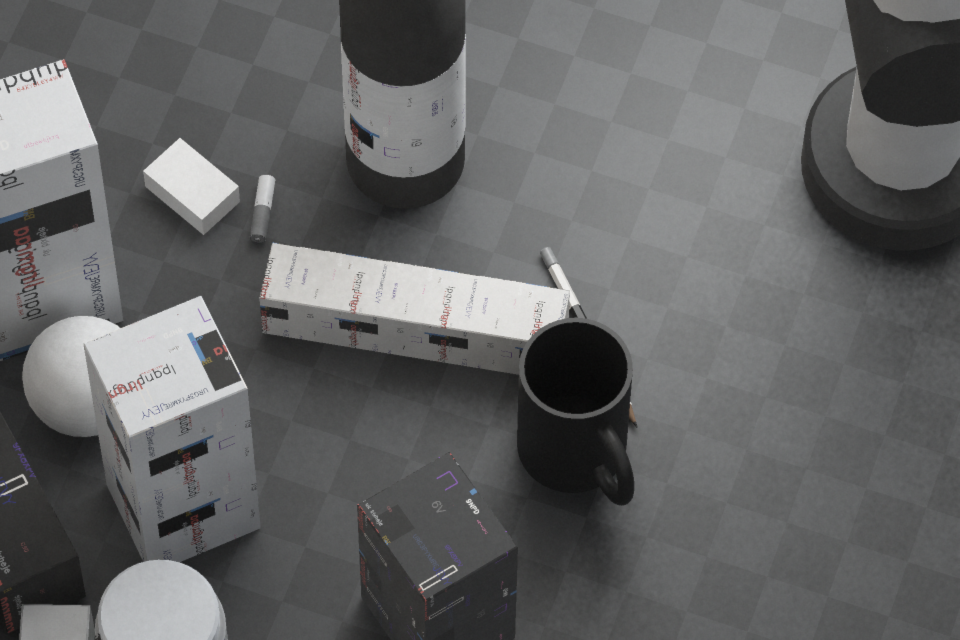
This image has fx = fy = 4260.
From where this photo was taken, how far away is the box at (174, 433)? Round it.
about 8 ft

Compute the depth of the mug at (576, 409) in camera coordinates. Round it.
about 9 ft

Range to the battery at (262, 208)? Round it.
about 9 ft

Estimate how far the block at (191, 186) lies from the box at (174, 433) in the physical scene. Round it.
about 1 ft

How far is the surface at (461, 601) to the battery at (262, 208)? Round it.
about 1 ft

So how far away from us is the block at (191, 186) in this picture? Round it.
about 9 ft

